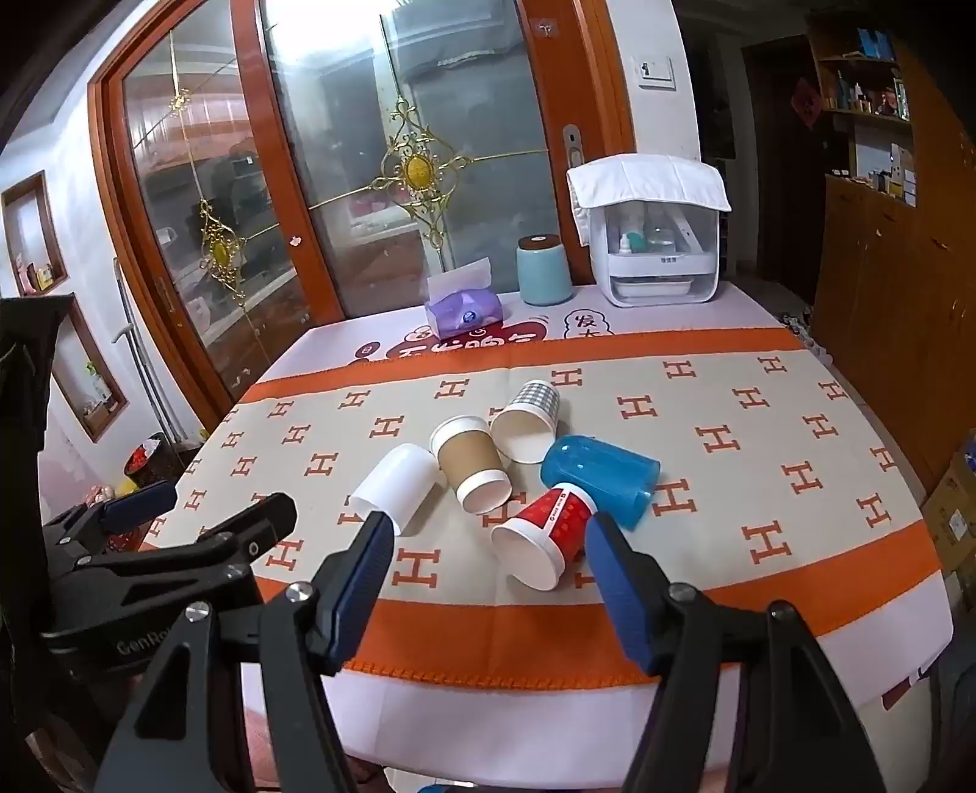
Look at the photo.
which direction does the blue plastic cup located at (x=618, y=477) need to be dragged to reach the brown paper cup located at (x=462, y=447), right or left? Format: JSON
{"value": "left"}
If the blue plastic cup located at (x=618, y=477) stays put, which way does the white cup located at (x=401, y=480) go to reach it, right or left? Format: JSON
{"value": "right"}
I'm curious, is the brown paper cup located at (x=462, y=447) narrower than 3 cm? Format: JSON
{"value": false}
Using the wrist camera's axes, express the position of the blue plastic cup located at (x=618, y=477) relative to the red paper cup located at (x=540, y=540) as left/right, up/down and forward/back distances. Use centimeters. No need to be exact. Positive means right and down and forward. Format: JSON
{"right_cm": 8, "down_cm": -4, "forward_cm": 5}
